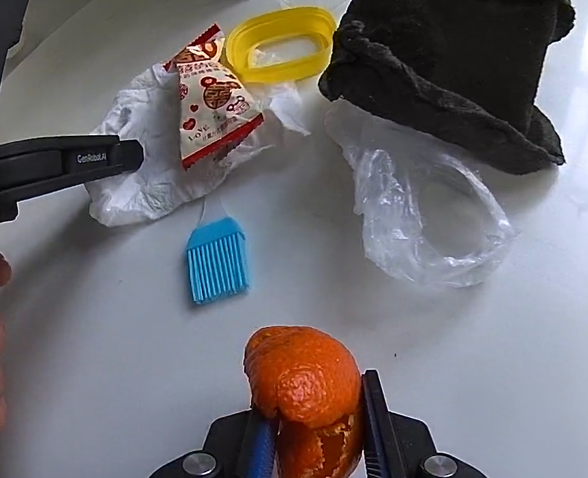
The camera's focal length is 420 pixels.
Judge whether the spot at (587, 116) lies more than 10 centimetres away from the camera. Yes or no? Yes.
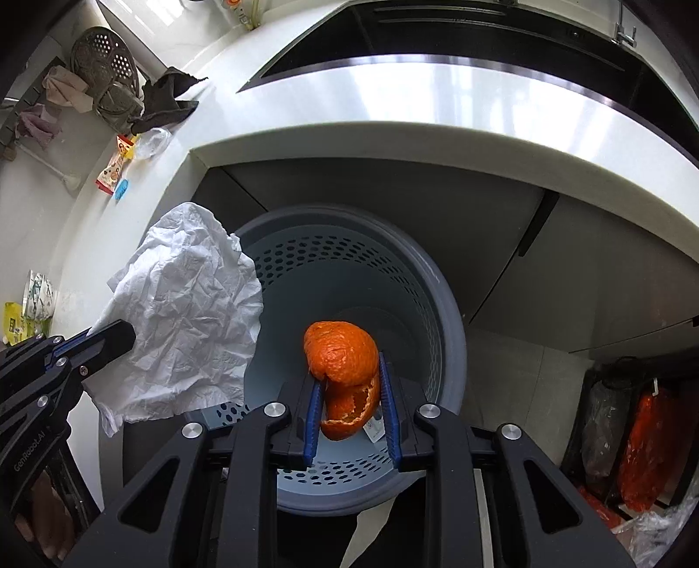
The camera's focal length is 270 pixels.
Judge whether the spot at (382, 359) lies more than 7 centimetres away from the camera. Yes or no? Yes.
